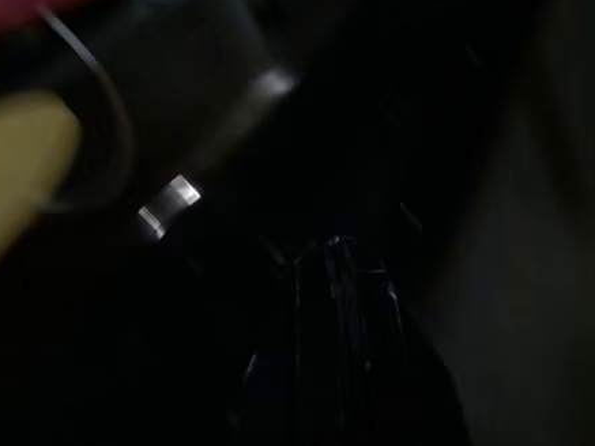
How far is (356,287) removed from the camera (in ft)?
0.28

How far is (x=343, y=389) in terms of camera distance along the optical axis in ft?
0.23

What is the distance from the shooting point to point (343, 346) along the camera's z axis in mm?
77

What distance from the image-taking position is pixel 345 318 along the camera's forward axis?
0.265ft

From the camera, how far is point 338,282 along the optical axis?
88mm

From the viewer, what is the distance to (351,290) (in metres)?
0.09

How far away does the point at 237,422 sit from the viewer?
69mm

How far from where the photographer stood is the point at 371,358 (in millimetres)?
75
